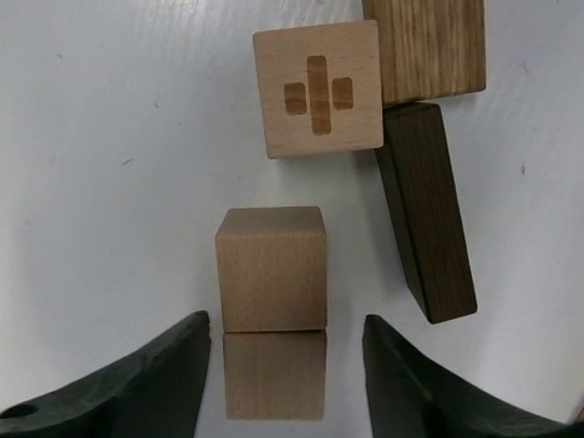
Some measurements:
Jaw opening for the light tan cube at pixel (319,72), in cm?
Close to 2.9 cm.
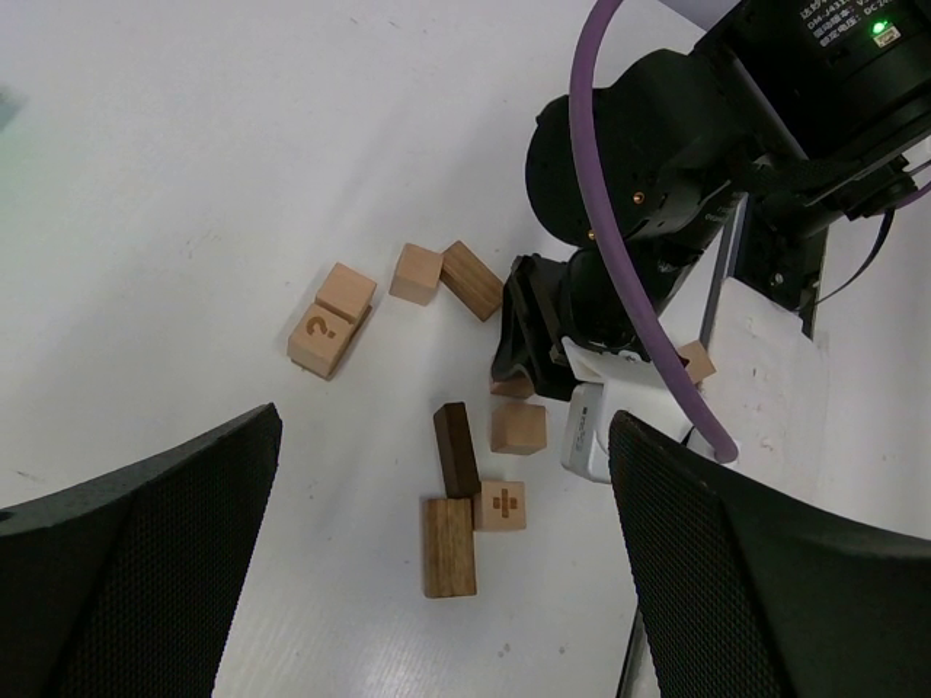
Jaw opening for the plain cube at pixel (415,282), in cm?
Close to 3.2 cm.
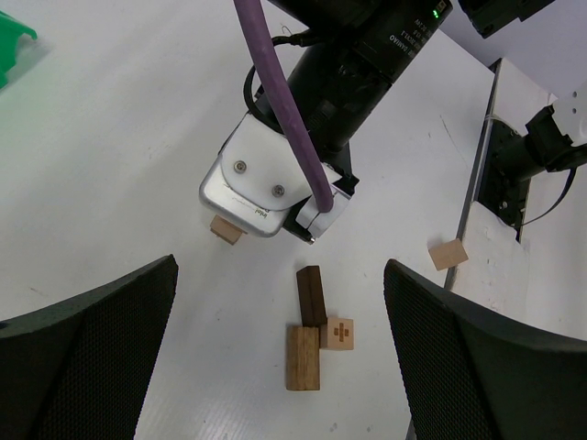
Jaw opening for the brown wood block at pixel (303,364), in cm?
Close to 3.2 cm.
